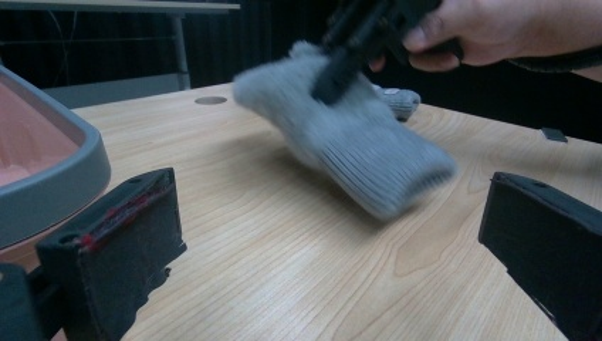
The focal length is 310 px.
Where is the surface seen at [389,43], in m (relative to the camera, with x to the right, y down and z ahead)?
(0.060, -0.087, 0.209)

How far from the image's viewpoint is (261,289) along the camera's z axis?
16.5 centimetres

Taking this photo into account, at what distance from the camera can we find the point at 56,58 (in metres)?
1.485

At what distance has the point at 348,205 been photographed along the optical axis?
24.0 cm

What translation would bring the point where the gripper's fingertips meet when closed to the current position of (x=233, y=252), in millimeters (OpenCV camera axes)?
(-51, 43, 76)

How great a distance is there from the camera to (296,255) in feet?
0.621

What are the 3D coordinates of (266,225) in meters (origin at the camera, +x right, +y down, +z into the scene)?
(-0.024, 0.038, 0.214)

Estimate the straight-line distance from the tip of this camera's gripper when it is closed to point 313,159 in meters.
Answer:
0.109

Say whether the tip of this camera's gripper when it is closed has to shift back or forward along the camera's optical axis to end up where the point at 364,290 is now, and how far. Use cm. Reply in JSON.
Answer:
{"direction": "forward", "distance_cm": 5.2}

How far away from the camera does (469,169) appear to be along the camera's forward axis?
298mm

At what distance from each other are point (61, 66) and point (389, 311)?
192.2 centimetres

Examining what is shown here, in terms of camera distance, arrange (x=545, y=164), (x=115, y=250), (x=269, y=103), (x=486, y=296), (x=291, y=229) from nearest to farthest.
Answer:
1. (x=115, y=250)
2. (x=486, y=296)
3. (x=291, y=229)
4. (x=269, y=103)
5. (x=545, y=164)

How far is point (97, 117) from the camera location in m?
0.406

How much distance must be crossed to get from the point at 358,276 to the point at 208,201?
12.8 cm

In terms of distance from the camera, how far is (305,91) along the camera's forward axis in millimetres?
225

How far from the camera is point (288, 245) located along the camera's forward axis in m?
0.197

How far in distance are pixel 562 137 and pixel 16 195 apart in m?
0.513

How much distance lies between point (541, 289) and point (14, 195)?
0.132 metres

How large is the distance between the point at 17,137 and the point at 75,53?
1639 millimetres

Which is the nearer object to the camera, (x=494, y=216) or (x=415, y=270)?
(x=494, y=216)

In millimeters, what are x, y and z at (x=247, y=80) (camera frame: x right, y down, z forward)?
(-43, -73, 247)

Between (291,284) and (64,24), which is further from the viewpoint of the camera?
(64,24)

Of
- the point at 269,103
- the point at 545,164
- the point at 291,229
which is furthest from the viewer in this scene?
the point at 545,164

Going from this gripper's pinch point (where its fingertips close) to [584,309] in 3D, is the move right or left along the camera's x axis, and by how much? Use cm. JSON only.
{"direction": "right", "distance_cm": 4.6}

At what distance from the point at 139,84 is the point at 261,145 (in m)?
1.529

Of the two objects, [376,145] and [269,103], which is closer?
[376,145]

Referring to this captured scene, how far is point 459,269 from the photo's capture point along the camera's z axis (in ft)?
0.598
